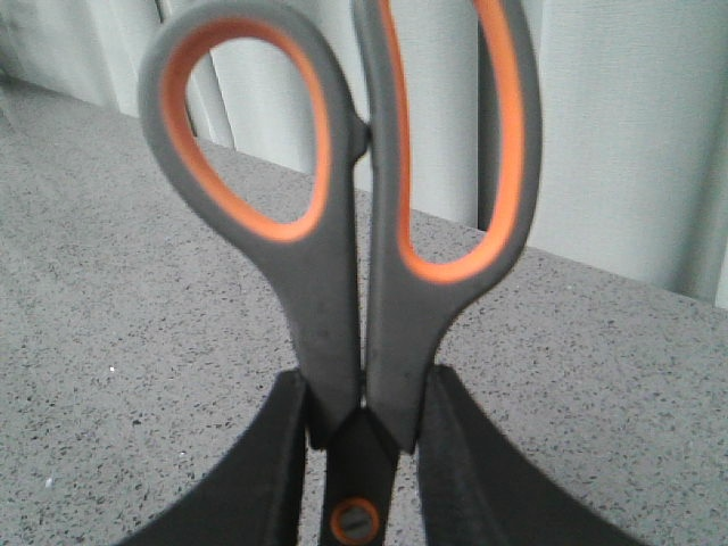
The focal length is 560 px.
What distance is there between pixel x=187, y=420 and pixel x=65, y=22? Use cm.
about 57.5cm
Is pixel x=575, y=305 more than 50cm from where the picture was taken? (yes/no)
no
Work out how far pixel x=65, y=22 is from the camera's viewpoint. Use cm.
about 65.3cm
